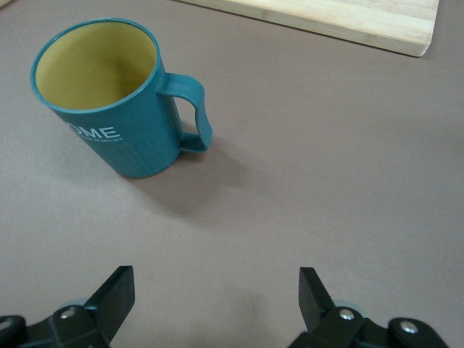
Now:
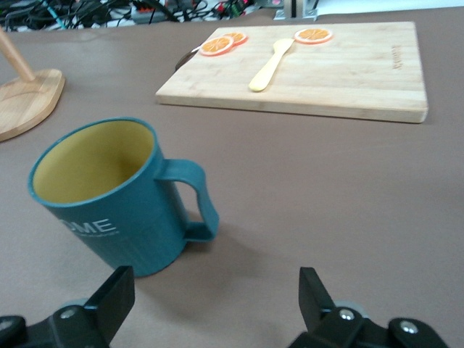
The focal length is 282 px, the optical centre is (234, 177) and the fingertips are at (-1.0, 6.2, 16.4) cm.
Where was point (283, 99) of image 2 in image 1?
[289, 10]
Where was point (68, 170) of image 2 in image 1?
[67, 71]
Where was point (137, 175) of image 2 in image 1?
[141, 88]
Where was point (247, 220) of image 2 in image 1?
[238, 136]
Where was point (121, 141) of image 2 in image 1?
[119, 44]
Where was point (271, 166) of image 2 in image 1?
[267, 85]
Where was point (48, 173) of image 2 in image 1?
[48, 73]
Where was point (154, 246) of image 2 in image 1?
[152, 153]
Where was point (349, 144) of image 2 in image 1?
[345, 71]
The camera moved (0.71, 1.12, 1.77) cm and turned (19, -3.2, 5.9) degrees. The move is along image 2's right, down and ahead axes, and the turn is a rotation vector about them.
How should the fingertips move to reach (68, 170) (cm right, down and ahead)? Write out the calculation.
In image 1: (67, 71)
Lens distortion: small
With the camera's turn undone = (67, 71) rotated by (-19, 3.2, -5.9) degrees = (91, 186)
Disparity in x = 91 - 68 = 23 px
Pixels from centre = 91 - 234 = -143 px
Depth = (focal length · move right - pixels from centre · move ahead) / disparity = (282 · 0.71 - (-143) · 1.77) / 23 = (200.22 - (-253.11)) / 23 = 453.33 / 23 = 19.7 cm
Right of the camera = (x - centre x) · depth / focal length = (68 - 234) · 19.7 / 282 = -11.6 cm
Down from the camera = (y - centre y) · depth / focal length = (170 - 177) · 19.7 / 282 = -0.5 cm
Offset = (right, down, depth) - fingertips = (-11.6, -0.5, 19.7) - (-1.0, 6.2, 16.4) = (-10.6, -6.7, 3.3) cm
Would the fingertips close on that exact spot? no
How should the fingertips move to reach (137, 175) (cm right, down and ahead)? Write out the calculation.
In image 1: (141, 88)
Lens distortion: small
With the camera's turn undone = (141, 88) rotated by (-19, 3.2, -5.9) degrees = (158, 193)
Disparity in x = 158 - 137 = 21 px
Pixels from centre = 158 - 234 = -76 px
Depth = (focal length · move right - pixels from centre · move ahead) / disparity = (282 · 0.71 - (-76) · 1.77) / 21 = (200.22 - (-134.52)) / 21 = 334.74 / 21 = 15.9 cm
Right of the camera = (x - centre x) · depth / focal length = (137 - 234) · 15.9 / 282 = -5.5 cm
Down from the camera = (y - centre y) · depth / focal length = (175 - 177) · 15.9 / 282 = -0.1 cm
Offset = (right, down, depth) - fingertips = (-5.5, -0.1, 15.9) - (-1.0, 6.2, 16.4) = (-4.5, -6.3, -0.5) cm
Would the fingertips close on that exact spot? no
